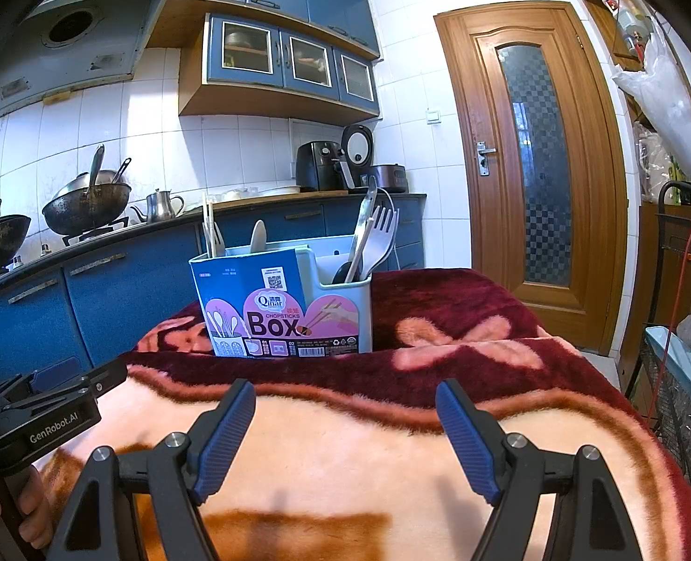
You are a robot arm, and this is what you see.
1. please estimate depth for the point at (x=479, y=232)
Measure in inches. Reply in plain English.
The point at (x=479, y=232) appears at a camera distance of 53.8 inches.
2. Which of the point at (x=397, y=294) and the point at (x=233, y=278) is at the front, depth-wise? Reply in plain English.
Between the point at (x=397, y=294) and the point at (x=233, y=278), the one more in the foreground is the point at (x=233, y=278).
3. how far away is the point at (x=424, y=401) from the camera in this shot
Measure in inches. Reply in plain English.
From where the picture was taken, the point at (x=424, y=401) is about 7.4 inches away.
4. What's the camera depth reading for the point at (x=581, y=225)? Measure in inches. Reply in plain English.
The estimated depth of the point at (x=581, y=225) from the camera is 39.6 inches.
